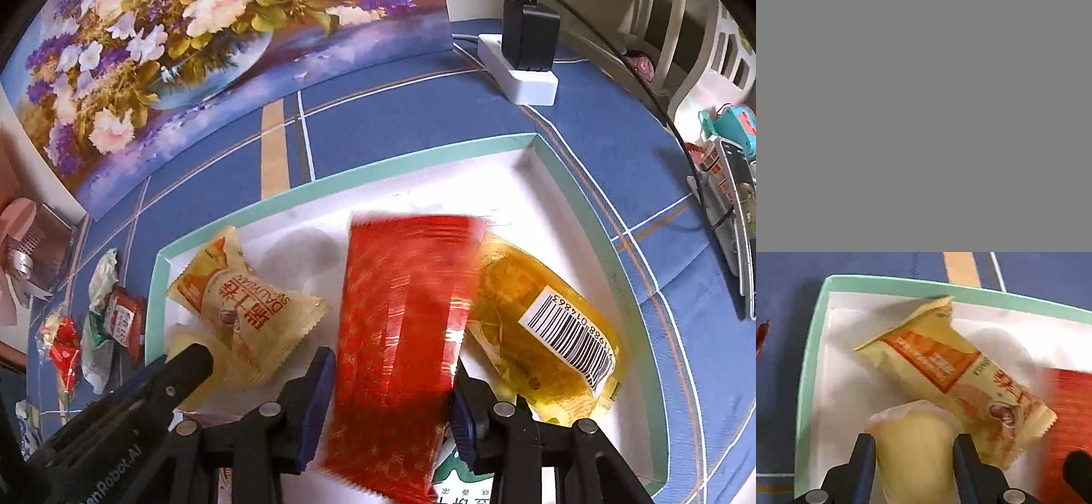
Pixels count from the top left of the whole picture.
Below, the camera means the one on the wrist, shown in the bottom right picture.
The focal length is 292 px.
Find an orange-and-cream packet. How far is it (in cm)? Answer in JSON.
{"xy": [956, 374], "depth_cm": 13.5}
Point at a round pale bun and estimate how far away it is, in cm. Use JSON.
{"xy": [915, 460], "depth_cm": 11.2}
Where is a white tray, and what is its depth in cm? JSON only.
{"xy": [810, 345], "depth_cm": 13.7}
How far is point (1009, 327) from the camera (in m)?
0.20
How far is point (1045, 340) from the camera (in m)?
0.21
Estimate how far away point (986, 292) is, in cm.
17.5
